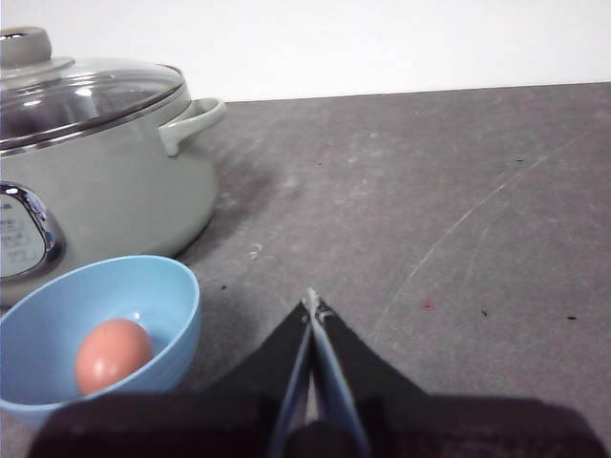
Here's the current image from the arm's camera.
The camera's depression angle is 32°.
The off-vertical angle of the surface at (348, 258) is 90°.
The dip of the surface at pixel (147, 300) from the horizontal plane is 58°.
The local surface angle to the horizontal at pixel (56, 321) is 68°.
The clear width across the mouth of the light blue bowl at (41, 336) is 11.4cm.
